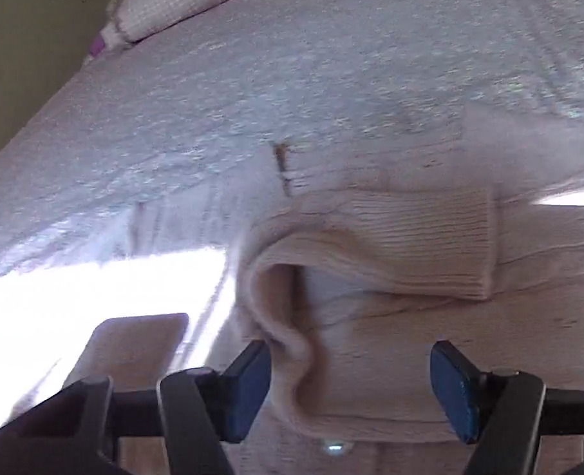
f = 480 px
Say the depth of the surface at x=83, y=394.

8 cm

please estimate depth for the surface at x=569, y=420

8 cm

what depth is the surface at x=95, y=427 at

7 cm

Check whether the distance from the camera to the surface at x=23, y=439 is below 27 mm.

no

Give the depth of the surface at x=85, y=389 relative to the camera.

9 cm

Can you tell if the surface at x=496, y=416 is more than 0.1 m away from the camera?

no

